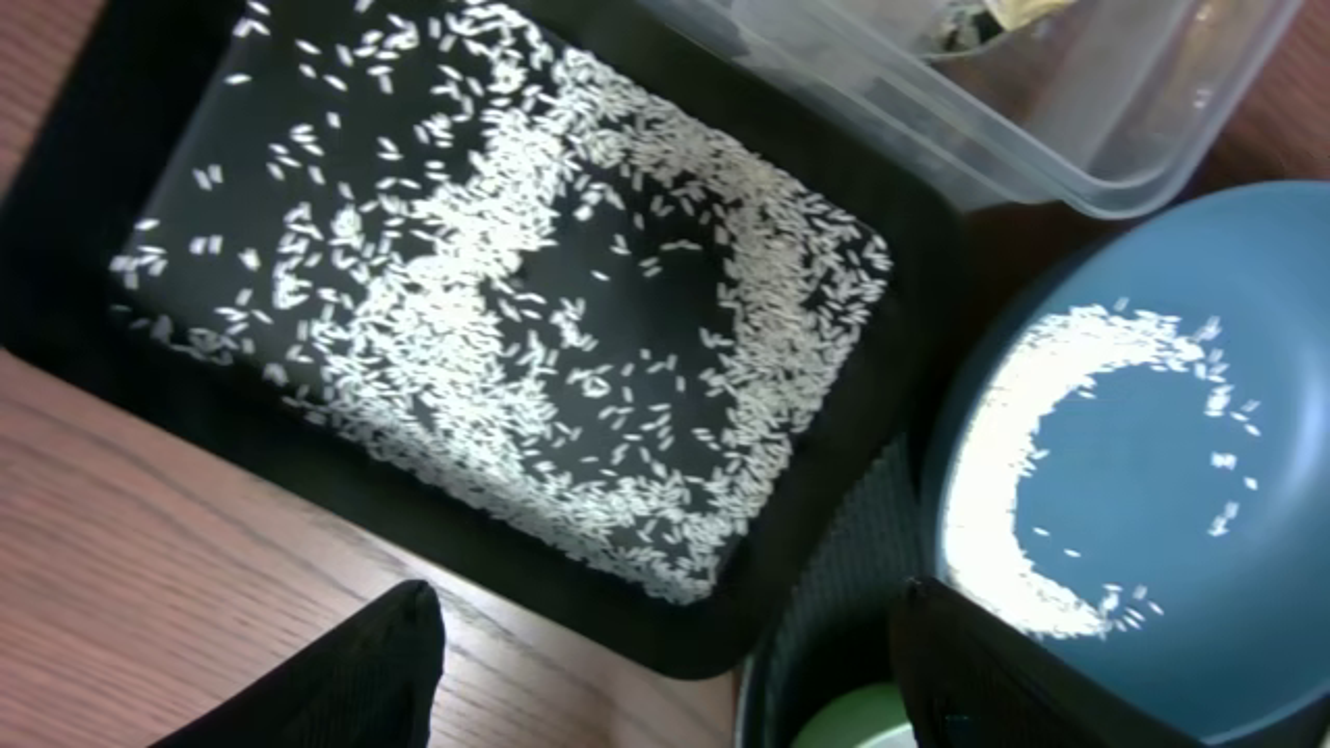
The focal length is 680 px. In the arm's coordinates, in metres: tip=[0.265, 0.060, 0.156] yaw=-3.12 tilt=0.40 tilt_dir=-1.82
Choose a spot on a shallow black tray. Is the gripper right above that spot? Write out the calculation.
Shallow black tray: pixel (154, 50)
Spot straight below the gripper: (621, 431)
Offset right in the image ≈ -0.151 m
Offset up in the image ≈ 0.127 m
Image right, in the arm's axes = (cos(yaw), sin(yaw)) = (cos(-3.12), sin(-3.12)) = (-1.000, -0.022)
Image up, in the arm's axes = (-sin(yaw), cos(yaw)) = (0.022, -1.000)
Move = offset right × image right + offset up × image up = -0.151 × (-1.000, -0.022) + 0.127 × (0.022, -1.000) = (0.154, -0.124) m
Target = tip + move = (0.265, 0.060) + (0.154, -0.124) = (0.419, -0.064) m
Distance to move = √(0.154² + (-0.124)²) = 0.198 m
Lined up (within 0.02 m)? 0.198 ≥ 0.02, so no
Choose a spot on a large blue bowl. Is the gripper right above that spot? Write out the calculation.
Large blue bowl: pixel (1220, 663)
Spot straight below the gripper: (621, 431)
Offset right in the image ≈ 0.239 m
Offset up in the image ≈ -0.093 m
Image right, in the arm's axes = (cos(yaw), sin(yaw)) = (cos(-3.12), sin(-3.12)) = (-1.000, -0.022)
Image up, in the arm's axes = (-sin(yaw), cos(yaw)) = (0.022, -1.000)
Move = offset right × image right + offset up × image up = 0.239 × (-1.000, -0.022) + (-0.093) × (0.022, -1.000) = (-0.241, 0.088) m
Target = tip + move = (0.265, 0.060) + (-0.241, 0.088) = (0.024, 0.148) m
Distance to move = √((-0.241)² + 0.088²) = 0.257 m
Lined up (within 0.02 m)? 0.257 ≥ 0.02, so no
